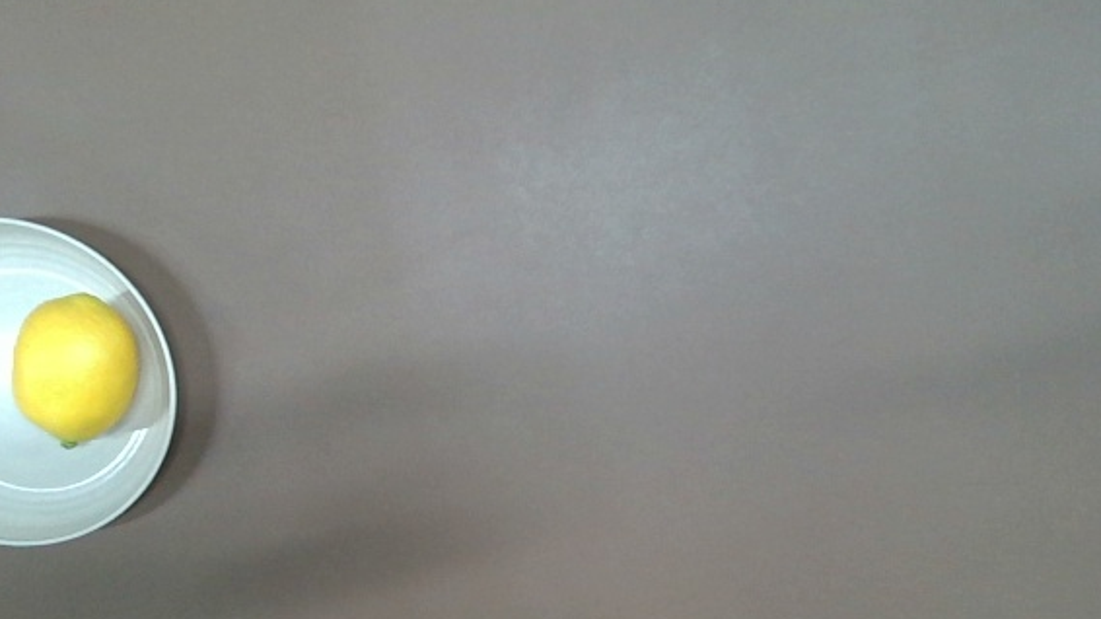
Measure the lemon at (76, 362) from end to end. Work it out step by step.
Actual span ≈ 7.5 cm
Endpoints: (35, 421), (114, 310)
Apparent span = √((114 − 35)² + (421 − 310)²) = 136 px
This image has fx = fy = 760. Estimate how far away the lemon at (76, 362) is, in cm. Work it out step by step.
Depth = focal length × actual span / apparent span = 760 × 7.5 / 136 = 41.9 cm
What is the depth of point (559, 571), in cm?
50.4
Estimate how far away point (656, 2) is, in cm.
45.0
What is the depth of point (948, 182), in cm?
47.2
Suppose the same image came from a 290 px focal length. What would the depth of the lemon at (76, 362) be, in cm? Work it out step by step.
Depth = focal length × actual span / apparent span = 290 × 7.5 / 136 = 16.0 cm
